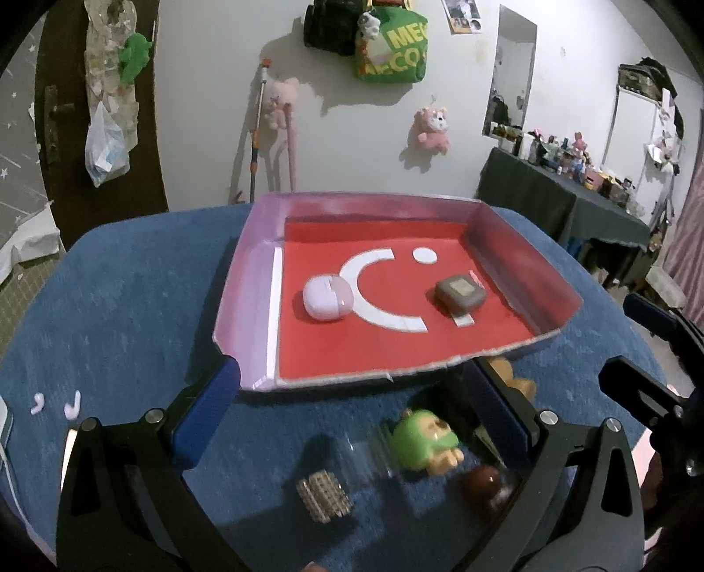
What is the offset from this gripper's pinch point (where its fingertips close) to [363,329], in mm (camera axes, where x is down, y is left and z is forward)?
(10, -13, 113)

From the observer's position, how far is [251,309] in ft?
0.809

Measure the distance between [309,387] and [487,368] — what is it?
11.1 cm

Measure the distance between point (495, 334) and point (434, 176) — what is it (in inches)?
53.47

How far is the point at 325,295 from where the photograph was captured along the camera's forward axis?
24.1 centimetres

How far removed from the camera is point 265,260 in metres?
0.315

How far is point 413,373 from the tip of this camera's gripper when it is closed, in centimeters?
6.4

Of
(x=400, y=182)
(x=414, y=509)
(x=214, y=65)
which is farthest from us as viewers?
(x=400, y=182)

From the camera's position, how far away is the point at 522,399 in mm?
72

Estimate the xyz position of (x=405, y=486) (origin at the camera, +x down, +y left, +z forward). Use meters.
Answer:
(0.136, -0.037, 0.138)

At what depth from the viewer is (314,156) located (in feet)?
4.110

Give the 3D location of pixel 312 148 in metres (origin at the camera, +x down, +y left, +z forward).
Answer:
(-0.654, 0.180, 1.224)

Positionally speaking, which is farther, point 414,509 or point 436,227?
point 436,227

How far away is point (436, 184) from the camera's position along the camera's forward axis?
4.684 feet

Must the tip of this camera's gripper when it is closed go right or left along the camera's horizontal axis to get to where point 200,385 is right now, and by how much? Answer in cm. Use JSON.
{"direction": "left", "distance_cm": 5.2}

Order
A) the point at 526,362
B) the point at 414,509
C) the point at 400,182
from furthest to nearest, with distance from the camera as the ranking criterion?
the point at 400,182 → the point at 526,362 → the point at 414,509

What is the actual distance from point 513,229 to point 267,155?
1233 mm

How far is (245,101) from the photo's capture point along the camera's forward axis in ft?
3.332

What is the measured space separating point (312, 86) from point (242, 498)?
1376mm

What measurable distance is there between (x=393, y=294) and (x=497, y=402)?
0.694ft

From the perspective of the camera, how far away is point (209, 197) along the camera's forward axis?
1.306m

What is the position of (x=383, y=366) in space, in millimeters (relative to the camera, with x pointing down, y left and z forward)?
(70, -28, 213)

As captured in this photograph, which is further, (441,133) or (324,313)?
(441,133)

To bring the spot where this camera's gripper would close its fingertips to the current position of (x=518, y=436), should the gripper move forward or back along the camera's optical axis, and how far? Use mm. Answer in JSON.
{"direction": "back", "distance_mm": 71}

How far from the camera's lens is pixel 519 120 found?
3.854 feet

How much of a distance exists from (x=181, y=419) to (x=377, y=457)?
141mm

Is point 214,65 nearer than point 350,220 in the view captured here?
No
